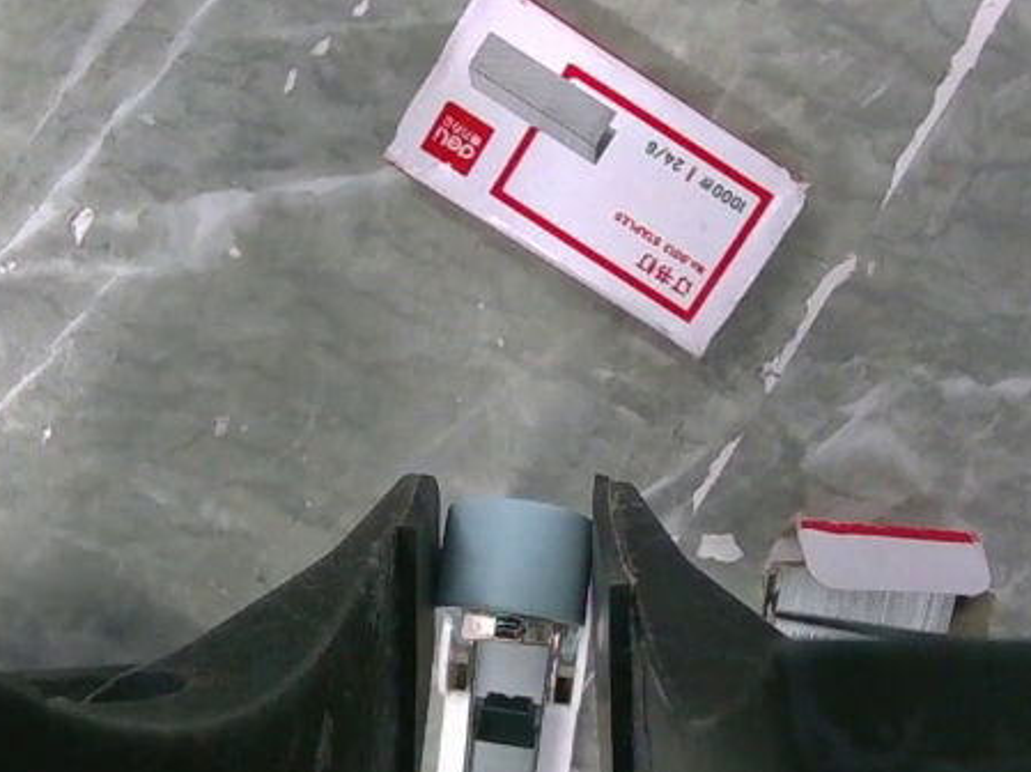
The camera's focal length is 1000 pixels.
the red-and-white cardboard box at (646, 201) width - 0.036 m
the red-and-white cardboard box at (646, 201) len - 0.067 m
camera-to-red-and-white cardboard box at (646, 201) distance - 0.176 m
